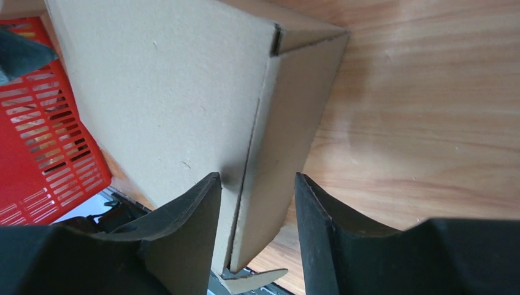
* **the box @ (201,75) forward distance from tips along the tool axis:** 1 in
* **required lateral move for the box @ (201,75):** Left
